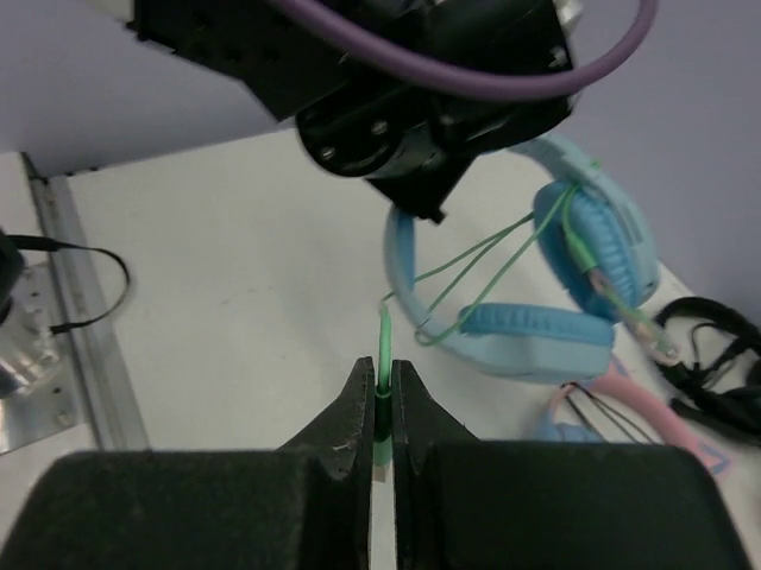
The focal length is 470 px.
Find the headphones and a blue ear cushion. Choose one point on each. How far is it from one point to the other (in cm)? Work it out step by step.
Headphones: pixel (548, 344), depth ≈ 31.8 cm
Blue ear cushion: pixel (492, 317), depth ≈ 32.5 cm
Difference across the image ≈ 4.1 cm
Depth difference = 32.5 − 31.8 = 0.7 cm
Straight-line distance = √(difference across the image² + depth difference²) = √(4.1² + 0.7²) = 4.2 cm
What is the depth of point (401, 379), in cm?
11.5
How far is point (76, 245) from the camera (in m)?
0.536
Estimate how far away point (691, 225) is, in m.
0.625
